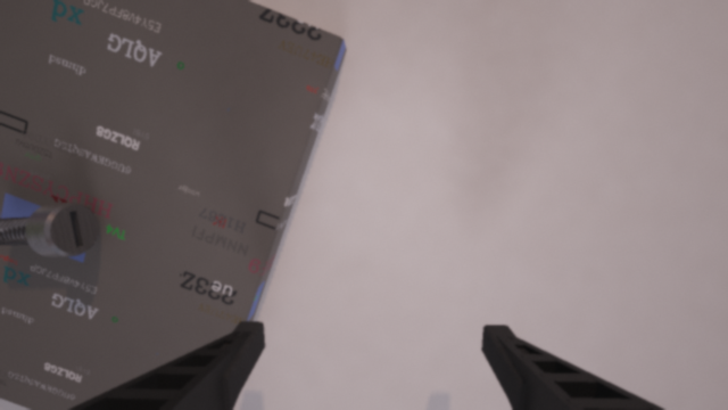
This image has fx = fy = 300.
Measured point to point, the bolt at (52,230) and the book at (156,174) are 0.04 meters apart.
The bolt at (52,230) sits 0.12 meters from the camera.
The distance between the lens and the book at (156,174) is 0.13 meters.
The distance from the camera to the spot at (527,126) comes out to 0.14 meters.
